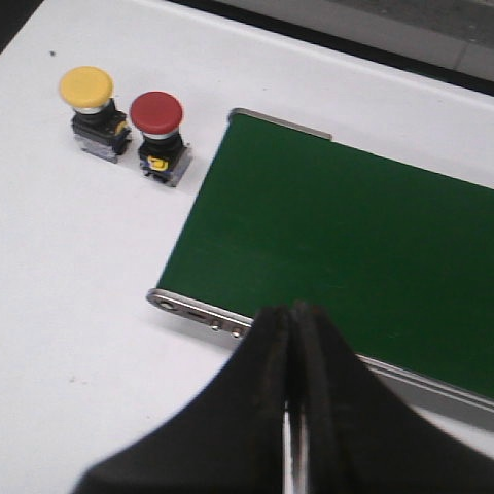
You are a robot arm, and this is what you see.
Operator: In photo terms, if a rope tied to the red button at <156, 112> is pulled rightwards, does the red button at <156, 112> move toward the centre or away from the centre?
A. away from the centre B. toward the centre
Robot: B
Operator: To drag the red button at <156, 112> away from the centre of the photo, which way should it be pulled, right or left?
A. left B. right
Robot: A
